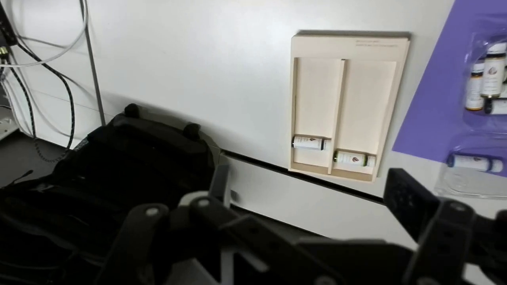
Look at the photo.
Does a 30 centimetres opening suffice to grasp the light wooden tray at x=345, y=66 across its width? yes
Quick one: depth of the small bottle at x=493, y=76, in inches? 16.8
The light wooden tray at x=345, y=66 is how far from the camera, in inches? 20.3
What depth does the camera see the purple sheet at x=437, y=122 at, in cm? 52.1
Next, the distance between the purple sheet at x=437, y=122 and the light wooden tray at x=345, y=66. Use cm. 19.2
